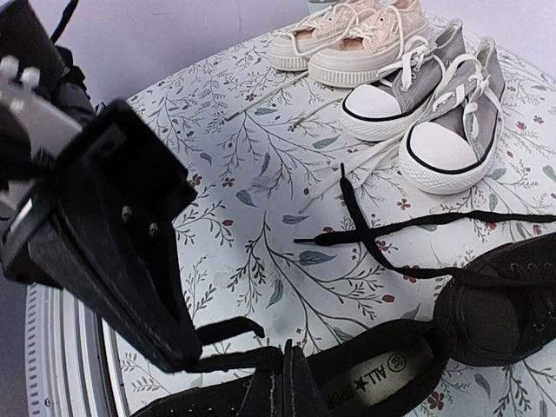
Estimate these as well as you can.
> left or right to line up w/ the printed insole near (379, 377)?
Right
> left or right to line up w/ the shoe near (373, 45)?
Right
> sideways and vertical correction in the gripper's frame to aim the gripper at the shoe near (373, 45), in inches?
5.1 inches right, 5.4 inches up
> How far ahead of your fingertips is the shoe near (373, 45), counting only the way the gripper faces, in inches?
Approximately 13.6 inches
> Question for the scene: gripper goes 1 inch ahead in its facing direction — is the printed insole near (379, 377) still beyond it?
Yes
